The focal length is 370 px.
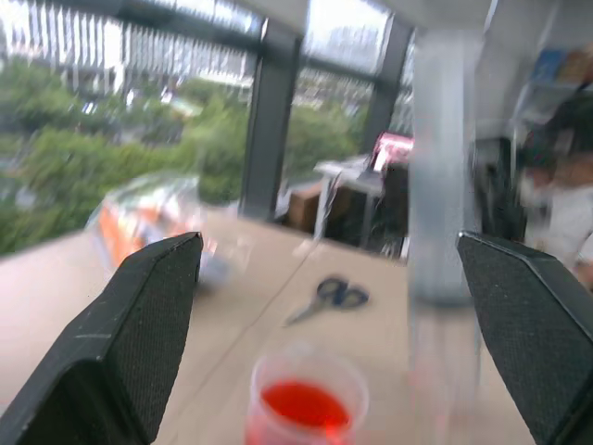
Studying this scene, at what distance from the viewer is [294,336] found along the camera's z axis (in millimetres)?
474

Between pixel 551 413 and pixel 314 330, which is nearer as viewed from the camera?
pixel 551 413

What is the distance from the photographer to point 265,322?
48.9 cm

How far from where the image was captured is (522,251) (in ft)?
0.256

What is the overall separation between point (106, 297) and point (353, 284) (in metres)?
0.568

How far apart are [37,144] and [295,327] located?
0.966m

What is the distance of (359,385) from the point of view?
1.001 feet

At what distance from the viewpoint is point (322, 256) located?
0.694 metres

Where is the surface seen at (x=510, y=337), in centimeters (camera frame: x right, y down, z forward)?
(4.4, 2.3, 7.5)

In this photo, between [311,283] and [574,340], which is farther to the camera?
[311,283]

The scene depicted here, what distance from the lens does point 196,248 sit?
0.317 ft

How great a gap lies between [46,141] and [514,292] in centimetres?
124.4

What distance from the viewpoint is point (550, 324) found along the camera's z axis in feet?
0.213

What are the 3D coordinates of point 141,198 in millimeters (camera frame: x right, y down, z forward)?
(-248, -41, 584)

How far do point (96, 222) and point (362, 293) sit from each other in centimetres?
46.6

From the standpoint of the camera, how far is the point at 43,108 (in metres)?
0.995

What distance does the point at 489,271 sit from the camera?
0.277 feet

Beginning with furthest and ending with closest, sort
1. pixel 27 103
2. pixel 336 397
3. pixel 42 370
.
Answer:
pixel 27 103 > pixel 336 397 > pixel 42 370

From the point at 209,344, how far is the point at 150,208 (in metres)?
0.241

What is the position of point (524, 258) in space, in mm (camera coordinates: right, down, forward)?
(47, 7, 74)

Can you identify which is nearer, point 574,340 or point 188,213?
point 574,340

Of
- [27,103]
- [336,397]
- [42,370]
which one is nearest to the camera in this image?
[42,370]

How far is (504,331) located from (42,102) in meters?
1.224
